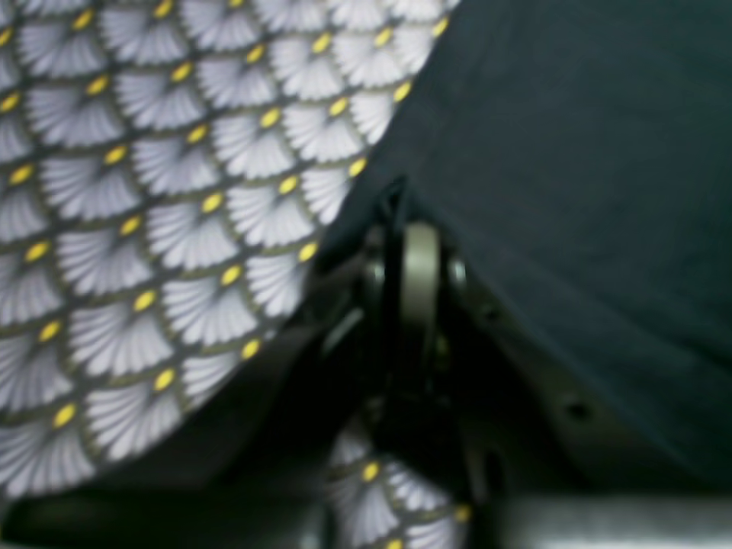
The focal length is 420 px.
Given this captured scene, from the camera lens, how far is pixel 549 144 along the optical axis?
0.185 metres

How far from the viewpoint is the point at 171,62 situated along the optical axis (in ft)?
0.559

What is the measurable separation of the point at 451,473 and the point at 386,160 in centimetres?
12.5

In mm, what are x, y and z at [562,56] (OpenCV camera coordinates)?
(98, -108, 198)

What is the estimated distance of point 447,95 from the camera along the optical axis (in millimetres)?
184

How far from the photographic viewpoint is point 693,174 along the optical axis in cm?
19.2

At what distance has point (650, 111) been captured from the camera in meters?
0.197

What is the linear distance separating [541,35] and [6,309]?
0.249 meters

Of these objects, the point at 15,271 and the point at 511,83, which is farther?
the point at 511,83

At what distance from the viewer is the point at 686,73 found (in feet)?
0.680

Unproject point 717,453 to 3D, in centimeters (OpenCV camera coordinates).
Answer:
(15.0, 7.7, 16.3)

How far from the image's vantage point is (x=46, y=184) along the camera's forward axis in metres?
0.154

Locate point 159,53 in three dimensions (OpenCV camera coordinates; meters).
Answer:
(-0.081, -0.087, 0.171)

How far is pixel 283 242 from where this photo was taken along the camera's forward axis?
161mm

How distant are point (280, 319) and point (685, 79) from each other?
24.0cm

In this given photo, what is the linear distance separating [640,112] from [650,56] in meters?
0.038

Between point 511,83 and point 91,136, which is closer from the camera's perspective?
point 91,136

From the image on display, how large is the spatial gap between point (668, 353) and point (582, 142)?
0.103 metres

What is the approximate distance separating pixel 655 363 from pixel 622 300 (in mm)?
30

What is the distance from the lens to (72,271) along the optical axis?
0.149m
